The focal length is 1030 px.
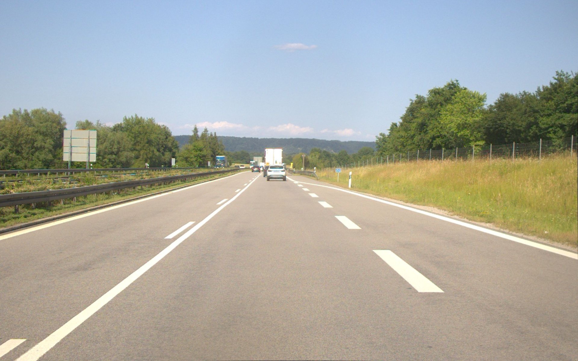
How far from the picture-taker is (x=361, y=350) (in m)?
8.46

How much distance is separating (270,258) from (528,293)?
16.9 feet

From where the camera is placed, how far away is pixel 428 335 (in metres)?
9.20

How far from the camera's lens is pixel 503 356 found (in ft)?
26.8

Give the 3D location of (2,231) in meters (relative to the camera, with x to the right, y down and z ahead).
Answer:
(-5.94, 1.14, 21.49)

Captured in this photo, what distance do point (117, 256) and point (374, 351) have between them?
358 inches

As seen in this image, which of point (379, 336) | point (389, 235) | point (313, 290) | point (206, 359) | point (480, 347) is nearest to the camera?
point (206, 359)

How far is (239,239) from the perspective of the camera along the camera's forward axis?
66.4ft

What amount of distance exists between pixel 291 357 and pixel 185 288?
4.64 metres

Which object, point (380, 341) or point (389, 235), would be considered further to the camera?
point (389, 235)

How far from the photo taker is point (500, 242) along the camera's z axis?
1980 centimetres

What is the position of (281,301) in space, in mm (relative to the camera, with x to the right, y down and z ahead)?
(-58, 1367, 11342)

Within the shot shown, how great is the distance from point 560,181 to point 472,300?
89.1 feet

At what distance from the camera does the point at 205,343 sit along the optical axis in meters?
8.72

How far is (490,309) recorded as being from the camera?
10.9 m

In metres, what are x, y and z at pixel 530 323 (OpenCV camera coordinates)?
(2.35, 1.41, 9.97)

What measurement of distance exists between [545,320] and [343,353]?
109 inches

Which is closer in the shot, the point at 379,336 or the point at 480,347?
the point at 480,347

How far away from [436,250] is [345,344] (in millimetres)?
9735

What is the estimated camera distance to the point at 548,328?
9.70 m

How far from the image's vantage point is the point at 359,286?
502 inches

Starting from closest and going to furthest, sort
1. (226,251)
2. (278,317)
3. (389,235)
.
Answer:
(278,317), (226,251), (389,235)

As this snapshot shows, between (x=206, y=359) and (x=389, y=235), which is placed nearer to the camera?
(x=206, y=359)
